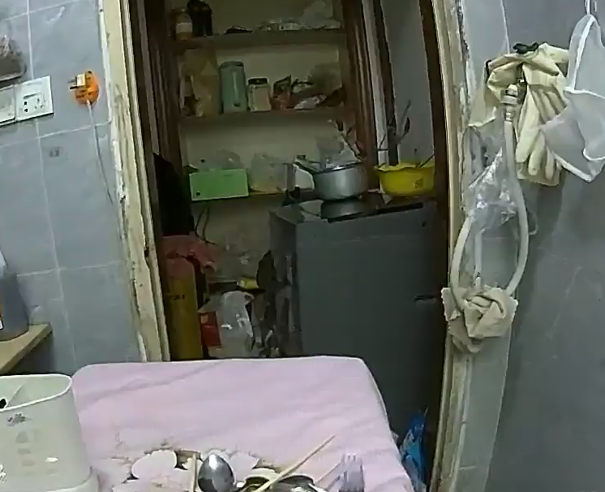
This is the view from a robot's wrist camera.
[request] am i right that the point at x=2, y=433 is further from camera than the point at x=411, y=80
[reply] Nope
[request] Give the depth of the point at x=461, y=424 relative to the camera. Tell me briefly.
[reply] Maybe 3.8 feet.
[request] What is the distance between the camera and the point at x=236, y=93? Tell me briefly.
[reply] Depth: 7.4 feet.
[request] Say how far the point at x=307, y=204 is from the point at x=200, y=300. Tell me briefly.
[reply] Looks like 2.1 feet.
